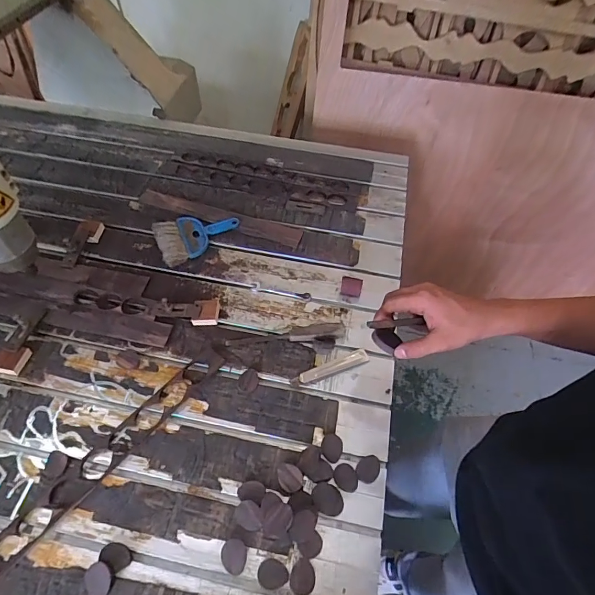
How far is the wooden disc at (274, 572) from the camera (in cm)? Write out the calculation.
Endpoints: (272, 558), (272, 590)
Real size ~ 4.6 cm
Apparent size = 590 - 558 = 32 px
Focal length ~ 390 px
Depth = focal length * real size / apparent size = 390 * 4.6 / 32 = 56.1 cm
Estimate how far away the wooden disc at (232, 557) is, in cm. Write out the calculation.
Endpoints: (234, 538), (234, 576)
Real size ~ 5.4 cm
Apparent size = 576 - 538 = 38 px
Depth = focal length * real size / apparent size = 390 * 5.4 / 38 = 55.4 cm
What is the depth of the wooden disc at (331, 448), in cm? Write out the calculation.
Endpoints: (331, 433), (331, 463)
Real size ~ 5.0 cm
Apparent size = 463 - 433 = 30 px
Depth = focal length * real size / apparent size = 390 * 5.0 / 30 = 65.0 cm
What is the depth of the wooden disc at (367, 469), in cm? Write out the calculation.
Endpoints: (368, 455), (368, 484)
Real size ~ 4.6 cm
Apparent size = 484 - 455 = 29 px
Depth = focal length * real size / apparent size = 390 * 4.6 / 29 = 61.9 cm
